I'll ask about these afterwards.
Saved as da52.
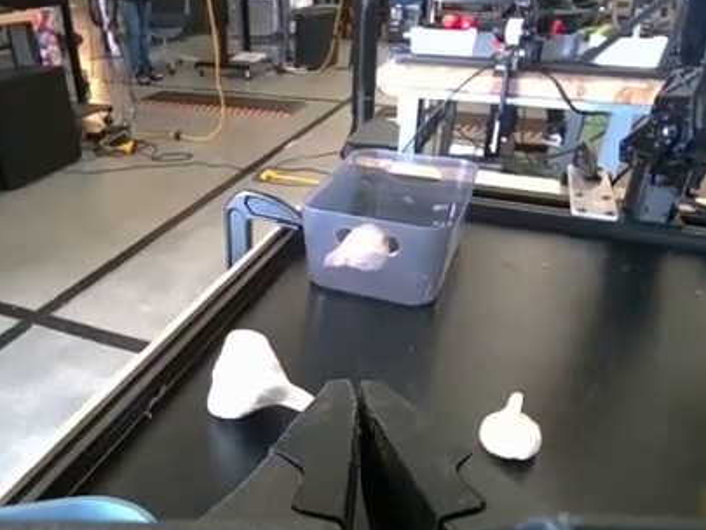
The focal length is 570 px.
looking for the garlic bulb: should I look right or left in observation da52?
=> right
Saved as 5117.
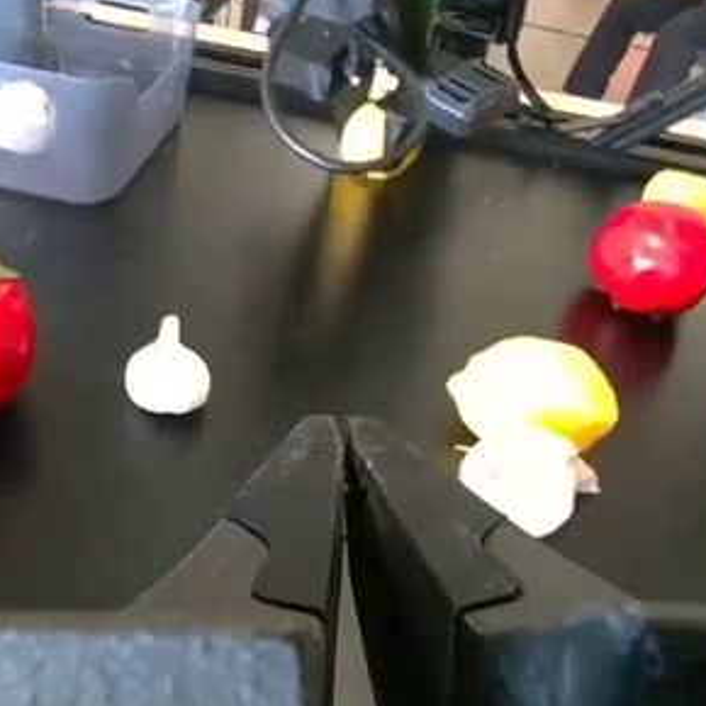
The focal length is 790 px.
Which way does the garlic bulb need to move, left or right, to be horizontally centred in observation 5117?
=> right
